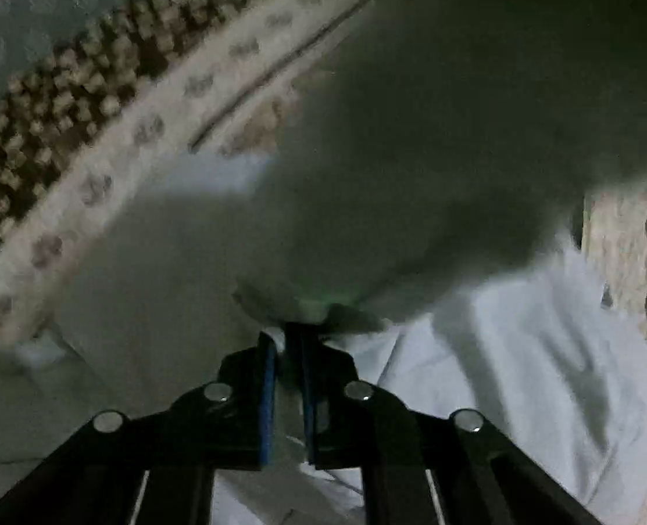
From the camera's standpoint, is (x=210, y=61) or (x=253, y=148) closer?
(x=253, y=148)

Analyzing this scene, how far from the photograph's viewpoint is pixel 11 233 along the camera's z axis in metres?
0.346

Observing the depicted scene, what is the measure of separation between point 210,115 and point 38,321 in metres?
0.324

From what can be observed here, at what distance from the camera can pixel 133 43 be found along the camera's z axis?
539 millimetres

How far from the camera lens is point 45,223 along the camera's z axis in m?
0.351

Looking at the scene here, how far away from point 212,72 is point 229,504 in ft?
1.709

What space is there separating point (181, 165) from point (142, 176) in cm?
15.0

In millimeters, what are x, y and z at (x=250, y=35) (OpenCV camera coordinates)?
(-113, -374, 497)

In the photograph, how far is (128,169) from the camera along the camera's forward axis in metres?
0.380

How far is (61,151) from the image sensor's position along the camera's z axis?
41.3 cm

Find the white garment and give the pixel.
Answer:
[489,98]

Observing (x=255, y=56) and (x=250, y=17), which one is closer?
(x=255, y=56)

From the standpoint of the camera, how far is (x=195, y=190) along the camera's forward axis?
24.9cm

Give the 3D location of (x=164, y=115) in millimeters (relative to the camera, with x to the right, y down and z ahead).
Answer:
(-211, -197, 419)

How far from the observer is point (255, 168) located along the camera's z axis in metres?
0.257

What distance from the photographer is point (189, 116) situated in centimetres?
41.2

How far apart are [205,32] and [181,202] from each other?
469 millimetres

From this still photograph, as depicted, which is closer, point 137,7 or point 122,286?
point 122,286
